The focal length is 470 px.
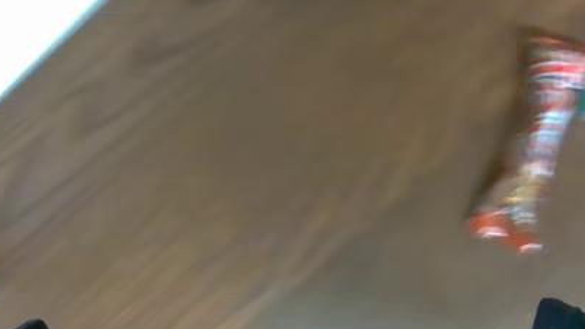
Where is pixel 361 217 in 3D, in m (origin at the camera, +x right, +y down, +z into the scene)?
(0.062, 0.048, 0.424)

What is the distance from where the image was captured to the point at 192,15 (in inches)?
18.67

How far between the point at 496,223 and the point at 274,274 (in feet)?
0.646

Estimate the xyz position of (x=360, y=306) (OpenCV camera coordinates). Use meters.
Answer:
(0.059, 0.125, 0.415)

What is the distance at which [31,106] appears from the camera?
489 millimetres

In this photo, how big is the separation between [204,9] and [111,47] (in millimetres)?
105

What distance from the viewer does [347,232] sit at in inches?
16.71

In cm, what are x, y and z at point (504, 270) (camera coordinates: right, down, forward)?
(17.9, 9.0, 40.1)

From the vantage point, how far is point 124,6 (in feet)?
1.594

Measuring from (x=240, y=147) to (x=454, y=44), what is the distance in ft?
0.710

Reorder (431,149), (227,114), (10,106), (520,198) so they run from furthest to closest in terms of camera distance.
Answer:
(10,106)
(227,114)
(431,149)
(520,198)

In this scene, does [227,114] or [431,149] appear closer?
[431,149]

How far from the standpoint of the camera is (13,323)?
46.2 centimetres

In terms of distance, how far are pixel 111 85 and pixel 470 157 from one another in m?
0.354

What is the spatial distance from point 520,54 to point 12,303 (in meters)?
0.542

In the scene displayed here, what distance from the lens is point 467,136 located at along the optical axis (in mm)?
419

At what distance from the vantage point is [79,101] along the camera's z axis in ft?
1.579

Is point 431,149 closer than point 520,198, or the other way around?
point 520,198

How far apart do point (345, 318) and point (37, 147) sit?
0.355 m

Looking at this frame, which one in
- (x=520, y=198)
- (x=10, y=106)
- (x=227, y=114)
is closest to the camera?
(x=520, y=198)

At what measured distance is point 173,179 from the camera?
1.495ft

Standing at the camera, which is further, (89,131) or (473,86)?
(89,131)

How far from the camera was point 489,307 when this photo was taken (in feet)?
1.307
